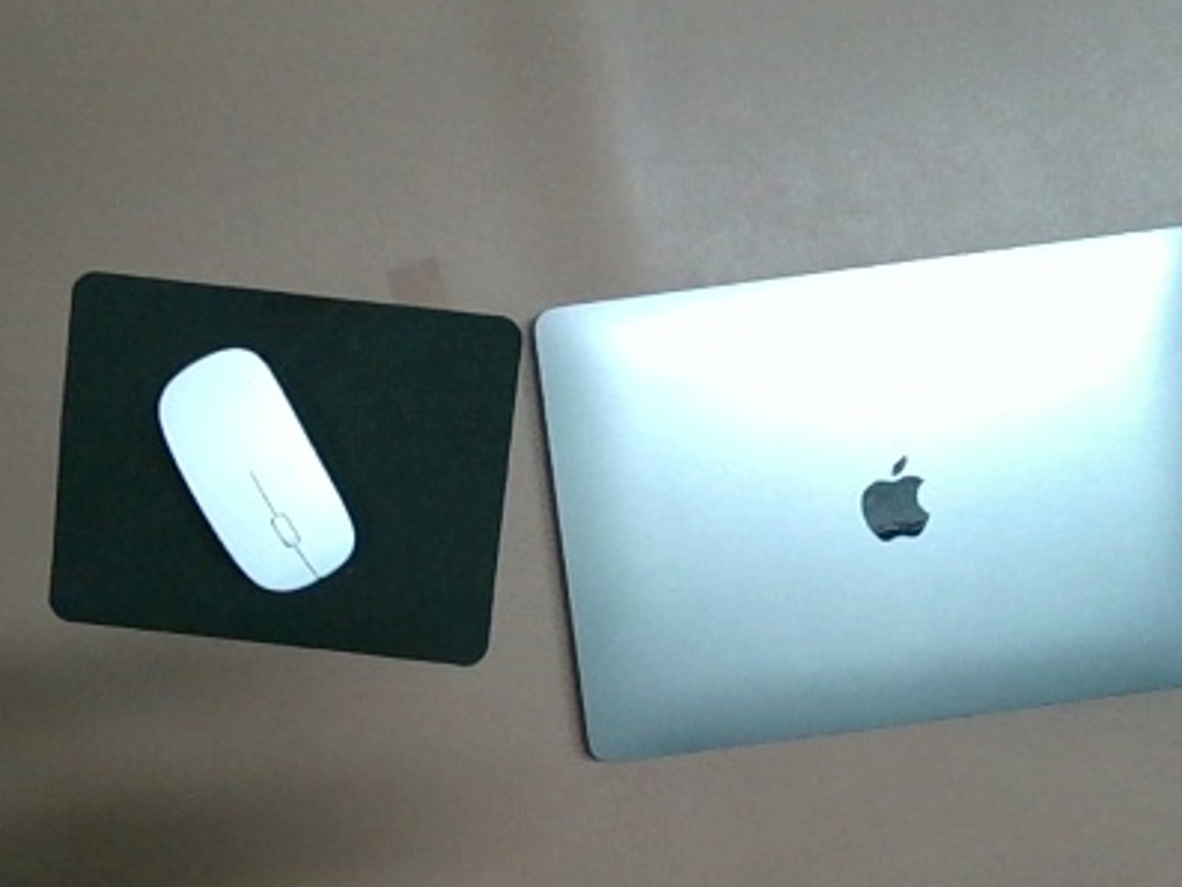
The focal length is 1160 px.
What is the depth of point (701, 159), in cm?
51.7
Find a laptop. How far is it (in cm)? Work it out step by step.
Location: (876, 498)
Endpoints: (864, 270), (921, 719)
Span in pixels = sqrt((921 - 864)^2 + (719 - 270)^2) = 453 px
Actual span ≈ 20.8 cm
Distance = focal length * actual span / span in pixels = 1160 * 20.8 / 453 = 53.3 cm
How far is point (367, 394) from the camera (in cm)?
52.6
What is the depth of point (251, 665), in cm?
54.0
